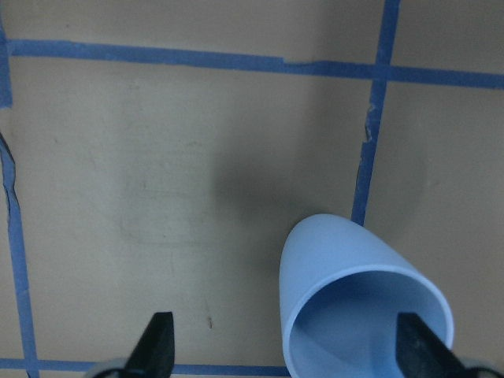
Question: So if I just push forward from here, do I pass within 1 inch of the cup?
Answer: no

